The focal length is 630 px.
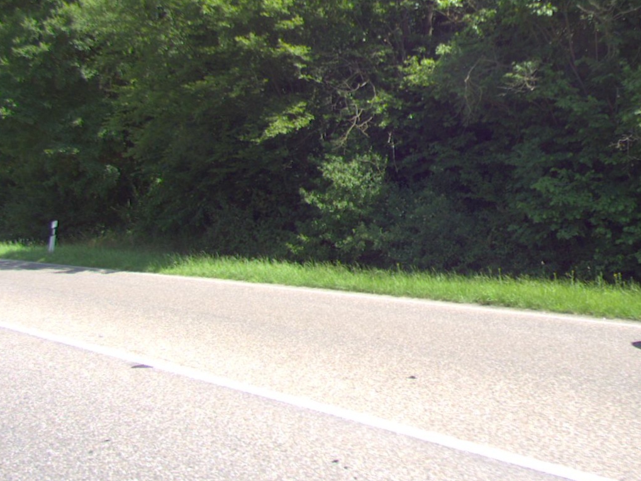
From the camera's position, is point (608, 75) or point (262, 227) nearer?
point (608, 75)

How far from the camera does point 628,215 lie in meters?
11.3

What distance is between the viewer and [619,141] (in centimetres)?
1218

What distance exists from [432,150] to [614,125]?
19.6ft

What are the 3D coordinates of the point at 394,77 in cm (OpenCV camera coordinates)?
(213, -453, 1769)

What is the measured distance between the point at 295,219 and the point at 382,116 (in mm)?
4318

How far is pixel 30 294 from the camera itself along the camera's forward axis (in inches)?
480

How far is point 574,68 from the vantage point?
13.7 meters

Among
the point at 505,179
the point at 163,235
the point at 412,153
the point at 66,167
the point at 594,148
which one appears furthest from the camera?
the point at 66,167

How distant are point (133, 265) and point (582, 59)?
11.7m

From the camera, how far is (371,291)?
10920 millimetres

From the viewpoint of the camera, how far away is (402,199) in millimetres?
15825

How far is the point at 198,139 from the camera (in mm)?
19548

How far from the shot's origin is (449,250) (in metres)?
13.7

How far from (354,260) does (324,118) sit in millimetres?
7053

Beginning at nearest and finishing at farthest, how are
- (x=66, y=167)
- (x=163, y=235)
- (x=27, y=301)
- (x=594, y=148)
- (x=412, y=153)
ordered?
(x=27, y=301) → (x=594, y=148) → (x=412, y=153) → (x=163, y=235) → (x=66, y=167)

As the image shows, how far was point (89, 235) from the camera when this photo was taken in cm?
2742

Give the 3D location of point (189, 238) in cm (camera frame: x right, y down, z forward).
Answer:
(-444, -11, 2281)

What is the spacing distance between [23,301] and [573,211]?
9.68 meters

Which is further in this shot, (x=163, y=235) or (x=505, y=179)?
(x=163, y=235)

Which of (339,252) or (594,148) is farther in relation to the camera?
(339,252)

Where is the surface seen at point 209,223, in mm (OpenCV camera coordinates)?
(-3470, -553, 20970)

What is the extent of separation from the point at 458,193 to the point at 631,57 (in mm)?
5086
